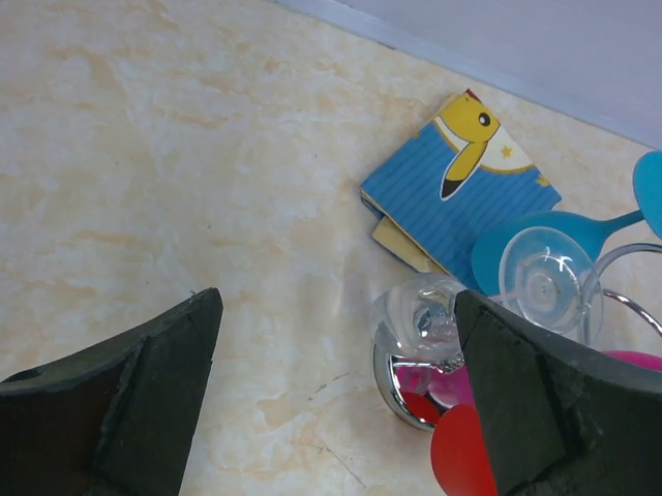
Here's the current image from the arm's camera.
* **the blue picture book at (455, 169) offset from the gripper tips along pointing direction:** 312 mm.
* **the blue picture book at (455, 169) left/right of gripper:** Right.
